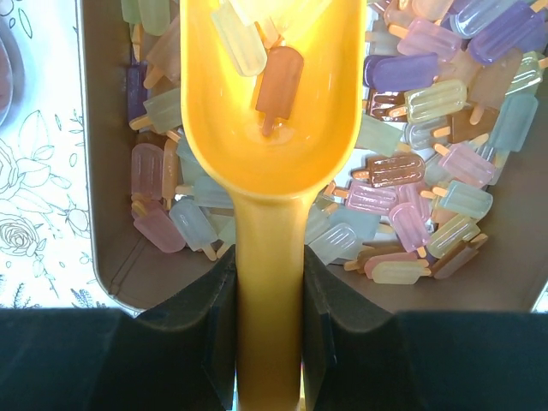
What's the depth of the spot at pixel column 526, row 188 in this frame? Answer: 6.3 inches
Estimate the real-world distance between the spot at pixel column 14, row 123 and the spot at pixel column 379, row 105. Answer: 6.9 inches
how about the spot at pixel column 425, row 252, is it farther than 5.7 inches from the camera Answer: yes
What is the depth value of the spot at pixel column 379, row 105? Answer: 6.1 inches
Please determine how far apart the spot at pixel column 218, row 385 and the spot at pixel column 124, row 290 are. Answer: 3.2 inches
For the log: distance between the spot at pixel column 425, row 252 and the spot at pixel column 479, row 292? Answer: 1.3 inches
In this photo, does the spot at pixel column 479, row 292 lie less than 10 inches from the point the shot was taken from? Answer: yes
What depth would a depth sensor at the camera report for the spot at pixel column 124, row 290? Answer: 5.7 inches
